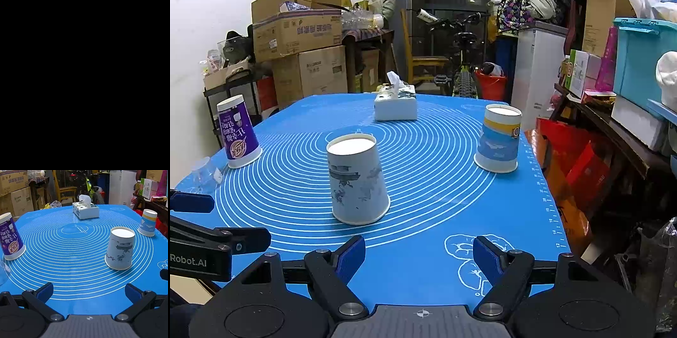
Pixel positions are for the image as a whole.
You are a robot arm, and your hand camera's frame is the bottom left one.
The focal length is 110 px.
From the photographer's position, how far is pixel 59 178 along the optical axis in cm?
232.1

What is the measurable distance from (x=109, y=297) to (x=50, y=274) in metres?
0.135

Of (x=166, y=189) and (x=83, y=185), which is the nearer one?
(x=166, y=189)

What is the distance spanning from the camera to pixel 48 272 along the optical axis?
0.246 metres

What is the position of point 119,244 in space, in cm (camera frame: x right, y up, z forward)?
(6.8, 1.9, 20.9)

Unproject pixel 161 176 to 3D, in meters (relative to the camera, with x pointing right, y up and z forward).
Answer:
(0.684, 0.714, 0.662)

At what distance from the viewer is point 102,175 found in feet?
5.988

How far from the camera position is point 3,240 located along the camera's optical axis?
9.76 inches

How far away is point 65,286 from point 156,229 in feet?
1.389

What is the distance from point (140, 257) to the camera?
0.885ft

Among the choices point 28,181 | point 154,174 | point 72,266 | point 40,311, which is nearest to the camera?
point 40,311

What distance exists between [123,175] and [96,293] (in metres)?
1.550

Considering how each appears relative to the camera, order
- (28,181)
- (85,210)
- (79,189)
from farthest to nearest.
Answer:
1. (79,189)
2. (28,181)
3. (85,210)

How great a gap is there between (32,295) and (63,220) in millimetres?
444

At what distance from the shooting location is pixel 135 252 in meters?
0.285

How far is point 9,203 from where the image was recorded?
81.2 centimetres

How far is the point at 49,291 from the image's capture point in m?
0.125

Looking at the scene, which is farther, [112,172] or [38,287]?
[112,172]

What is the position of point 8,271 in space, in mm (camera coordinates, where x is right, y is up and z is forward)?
(-189, -41, 234)

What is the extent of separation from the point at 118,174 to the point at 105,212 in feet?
4.019

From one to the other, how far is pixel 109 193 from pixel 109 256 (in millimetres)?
2015

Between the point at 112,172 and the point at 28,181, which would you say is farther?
the point at 112,172

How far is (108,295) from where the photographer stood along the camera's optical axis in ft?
0.636
